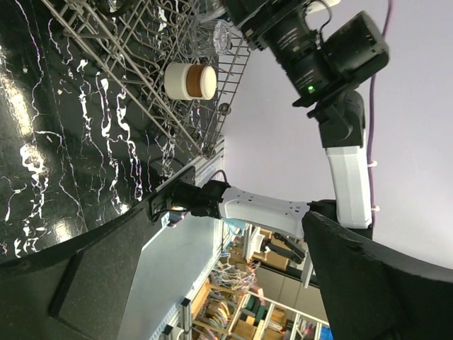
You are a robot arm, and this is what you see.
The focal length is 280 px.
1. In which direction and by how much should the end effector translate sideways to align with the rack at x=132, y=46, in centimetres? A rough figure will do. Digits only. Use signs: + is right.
-16
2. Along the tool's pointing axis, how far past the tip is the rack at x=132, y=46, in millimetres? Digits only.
386
